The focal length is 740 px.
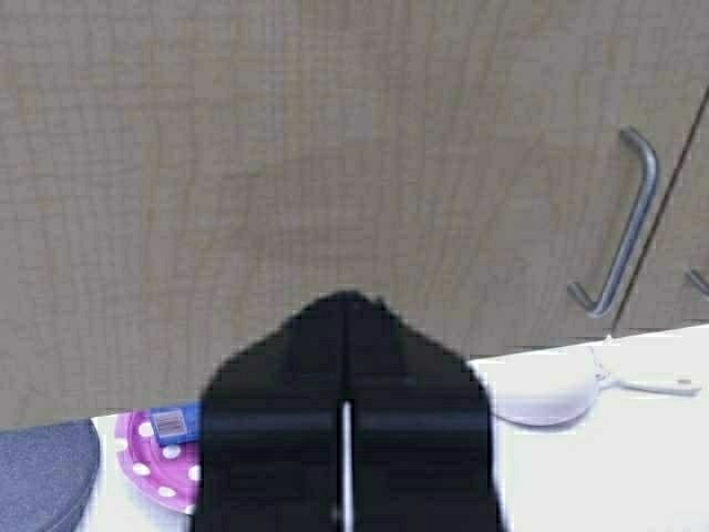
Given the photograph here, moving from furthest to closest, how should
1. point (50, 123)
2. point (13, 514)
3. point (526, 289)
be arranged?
point (13, 514)
point (526, 289)
point (50, 123)

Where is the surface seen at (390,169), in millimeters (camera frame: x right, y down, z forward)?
(15, -51, 323)

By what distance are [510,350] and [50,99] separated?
0.274 metres

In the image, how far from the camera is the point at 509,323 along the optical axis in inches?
16.00

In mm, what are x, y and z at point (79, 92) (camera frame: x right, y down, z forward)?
(-101, -71, 268)

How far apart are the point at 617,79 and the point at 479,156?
68mm

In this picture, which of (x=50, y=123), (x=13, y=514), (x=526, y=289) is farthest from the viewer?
(x=13, y=514)

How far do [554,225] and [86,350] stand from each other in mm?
235

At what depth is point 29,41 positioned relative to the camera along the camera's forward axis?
0.252 m

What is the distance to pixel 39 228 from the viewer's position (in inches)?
11.76

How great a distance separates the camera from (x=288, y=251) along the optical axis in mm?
338

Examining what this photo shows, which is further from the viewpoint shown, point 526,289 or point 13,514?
point 13,514

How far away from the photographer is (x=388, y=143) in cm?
31.4

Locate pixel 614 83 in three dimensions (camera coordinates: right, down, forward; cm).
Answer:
(11.4, -8.9, 32.3)

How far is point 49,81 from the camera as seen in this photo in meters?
0.263

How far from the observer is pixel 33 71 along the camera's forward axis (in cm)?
25.9

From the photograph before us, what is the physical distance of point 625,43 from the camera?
1.022 ft

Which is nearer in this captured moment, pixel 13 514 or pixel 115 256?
pixel 115 256

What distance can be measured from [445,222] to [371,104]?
0.246 ft

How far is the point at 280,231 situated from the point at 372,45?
0.299 ft

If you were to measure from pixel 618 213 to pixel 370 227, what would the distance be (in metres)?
0.131

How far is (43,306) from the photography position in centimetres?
32.3

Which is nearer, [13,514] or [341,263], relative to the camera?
[341,263]
